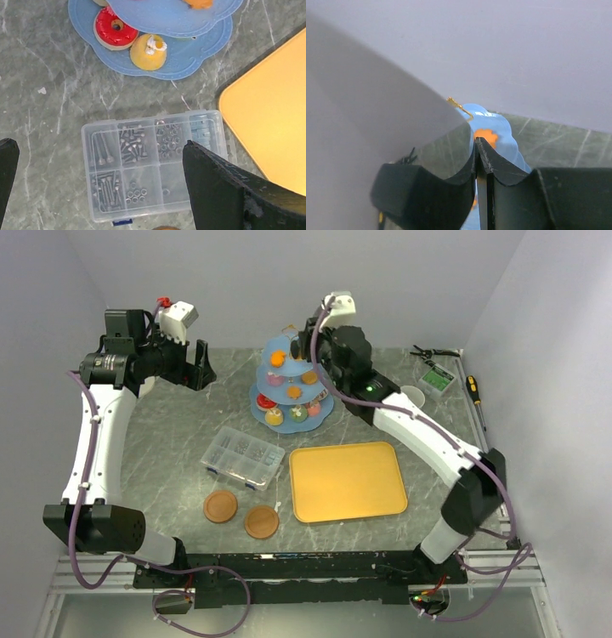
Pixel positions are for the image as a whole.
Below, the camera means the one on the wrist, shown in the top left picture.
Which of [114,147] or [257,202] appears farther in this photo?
[114,147]

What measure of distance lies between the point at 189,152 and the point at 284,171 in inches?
16.52

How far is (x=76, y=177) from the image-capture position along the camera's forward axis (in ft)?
1.445

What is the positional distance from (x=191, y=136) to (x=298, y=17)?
292mm

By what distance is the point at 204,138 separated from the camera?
1.461 feet

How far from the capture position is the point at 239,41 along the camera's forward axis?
517 mm

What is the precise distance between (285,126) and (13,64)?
43.9cm

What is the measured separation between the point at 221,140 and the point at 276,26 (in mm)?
229

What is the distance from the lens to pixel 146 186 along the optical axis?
1.386ft

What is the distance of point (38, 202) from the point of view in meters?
0.425

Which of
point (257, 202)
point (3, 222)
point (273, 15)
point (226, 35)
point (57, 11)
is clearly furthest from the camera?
point (273, 15)

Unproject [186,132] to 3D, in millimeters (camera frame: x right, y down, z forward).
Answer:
(45, 25, 441)

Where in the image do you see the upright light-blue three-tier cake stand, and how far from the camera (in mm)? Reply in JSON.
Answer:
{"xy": [186, 62], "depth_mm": 481}

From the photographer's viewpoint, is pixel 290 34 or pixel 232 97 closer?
pixel 232 97

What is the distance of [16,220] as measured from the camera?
41.6cm

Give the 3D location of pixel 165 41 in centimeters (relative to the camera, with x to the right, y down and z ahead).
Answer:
(1.8, -11.6, 48.4)

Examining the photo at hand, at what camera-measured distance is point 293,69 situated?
0.531 metres

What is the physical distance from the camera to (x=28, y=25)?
44.4 centimetres
